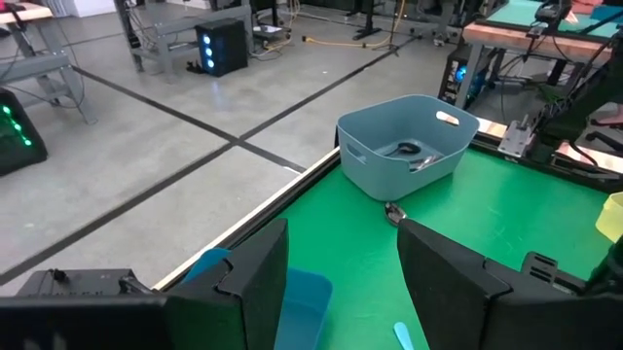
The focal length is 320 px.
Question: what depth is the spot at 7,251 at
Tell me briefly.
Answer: Its depth is about 1.5 m.

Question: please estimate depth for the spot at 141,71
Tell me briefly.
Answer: Close to 3.3 m.

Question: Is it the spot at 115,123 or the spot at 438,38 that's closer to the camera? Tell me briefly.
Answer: The spot at 115,123 is nearer.

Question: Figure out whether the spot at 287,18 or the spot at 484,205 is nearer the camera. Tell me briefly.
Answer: That's the spot at 484,205.

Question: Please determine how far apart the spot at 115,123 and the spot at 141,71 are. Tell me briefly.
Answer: Close to 1.1 m.

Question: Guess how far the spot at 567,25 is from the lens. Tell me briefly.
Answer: Around 1.7 m.

